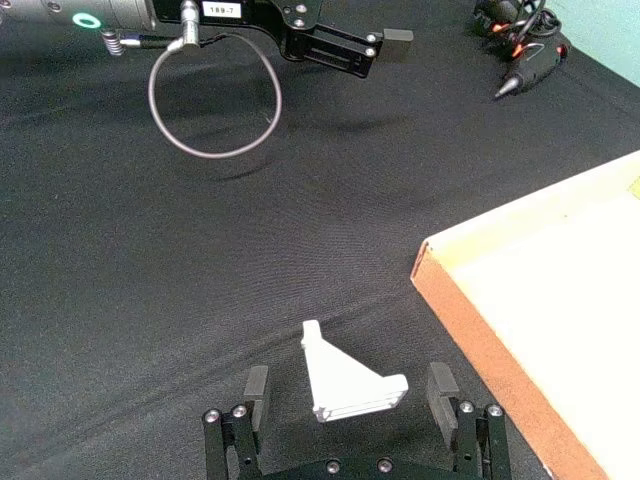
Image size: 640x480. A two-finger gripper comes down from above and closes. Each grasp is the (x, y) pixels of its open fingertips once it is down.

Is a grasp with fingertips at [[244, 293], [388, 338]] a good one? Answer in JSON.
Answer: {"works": false, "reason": "slips"}

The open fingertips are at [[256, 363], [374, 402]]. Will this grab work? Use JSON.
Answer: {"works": false, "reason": "finger_hits_object"}

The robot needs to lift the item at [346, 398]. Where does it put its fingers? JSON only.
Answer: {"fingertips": [[302, 442], [358, 358]]}

